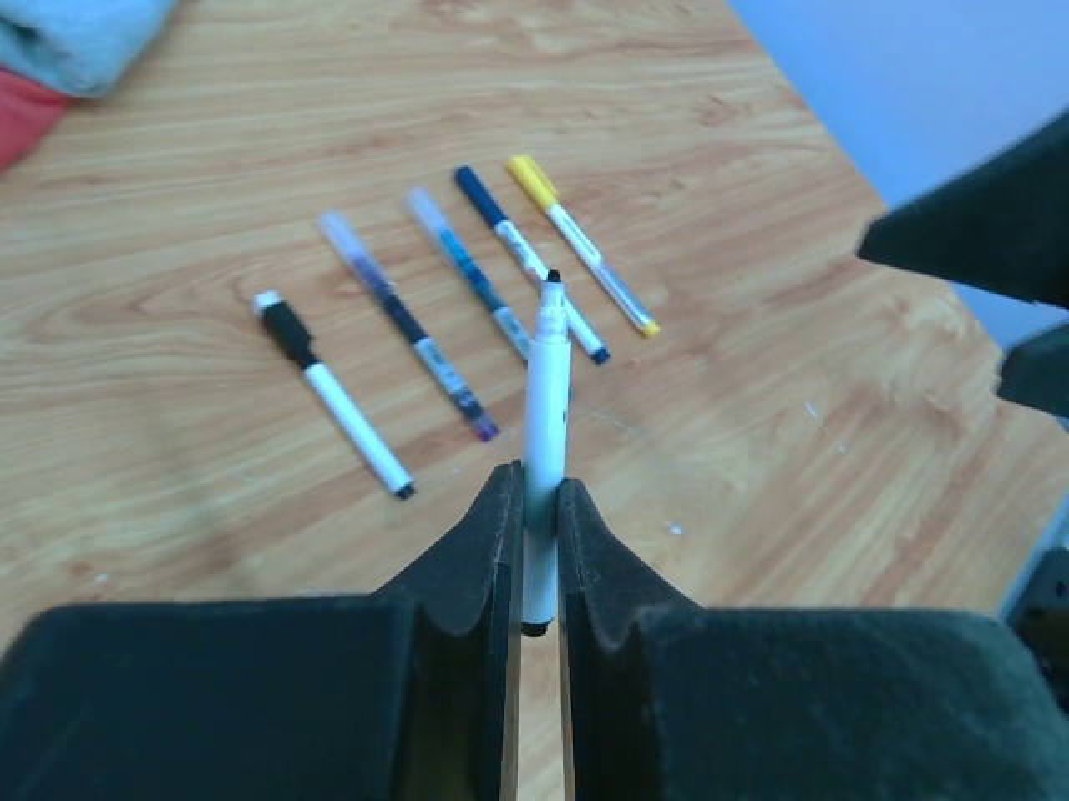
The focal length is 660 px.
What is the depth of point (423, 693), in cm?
3.6
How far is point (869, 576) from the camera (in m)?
0.394
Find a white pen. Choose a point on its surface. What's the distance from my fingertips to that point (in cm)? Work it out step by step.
Where the fingertips would meet: pixel (541, 487), depth ≈ 14.9 cm
White pen: pixel (279, 321), depth ≈ 28.4 cm
Ahead = object depth - fingertip depth = 28.4 - 14.9 = 13.5 cm
Right of the fingertips ≈ -11.5 cm
Down from the fingertips ≈ -5.6 cm
Straight-line distance = sqrt(ahead^2 + right^2 + down^2) = sqrt(13.5^2 + (-11.5)^2 + (-5.6)^2) = 18.6 cm
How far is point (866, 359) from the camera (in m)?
0.495
